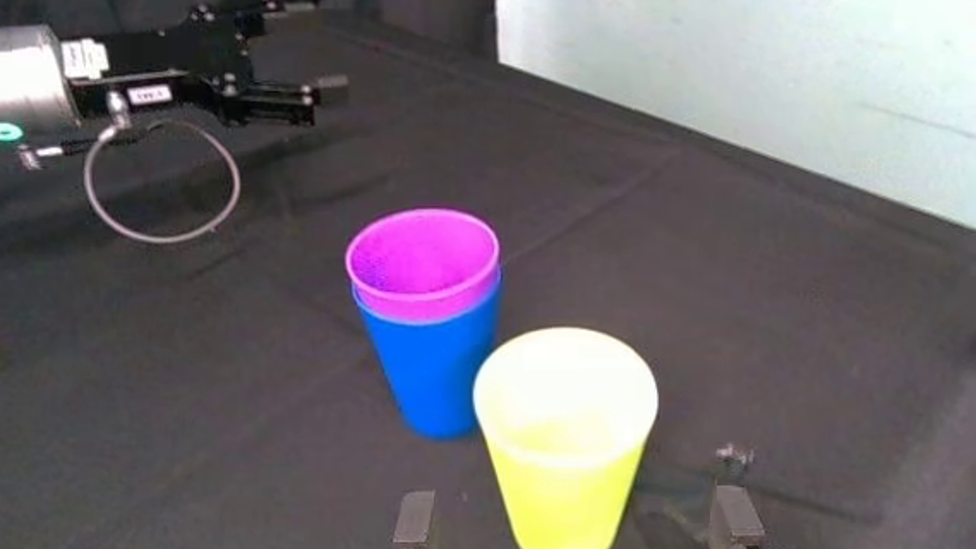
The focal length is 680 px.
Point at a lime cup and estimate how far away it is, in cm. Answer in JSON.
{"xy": [566, 441], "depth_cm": 27.6}
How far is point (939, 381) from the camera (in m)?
0.348
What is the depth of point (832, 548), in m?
0.277
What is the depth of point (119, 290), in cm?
42.0
